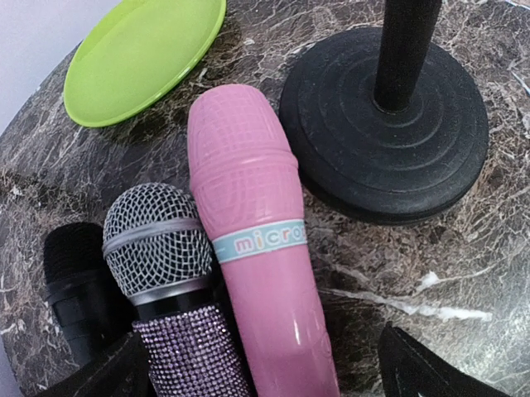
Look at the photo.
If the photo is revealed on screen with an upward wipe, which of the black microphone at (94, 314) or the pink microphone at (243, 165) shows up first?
the black microphone
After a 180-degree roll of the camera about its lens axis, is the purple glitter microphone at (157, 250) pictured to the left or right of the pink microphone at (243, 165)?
right
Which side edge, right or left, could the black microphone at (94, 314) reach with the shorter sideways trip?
left
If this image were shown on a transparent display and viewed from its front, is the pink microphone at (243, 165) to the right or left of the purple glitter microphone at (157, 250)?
right
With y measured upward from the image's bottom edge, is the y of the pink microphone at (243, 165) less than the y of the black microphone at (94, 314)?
no
